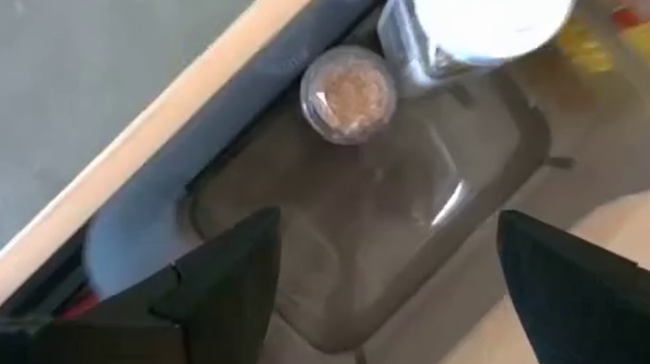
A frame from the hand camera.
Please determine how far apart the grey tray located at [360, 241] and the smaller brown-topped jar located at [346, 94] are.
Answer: 0.095 meters
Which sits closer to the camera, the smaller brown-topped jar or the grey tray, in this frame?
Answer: The smaller brown-topped jar
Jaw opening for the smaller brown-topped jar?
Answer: 0.037 meters
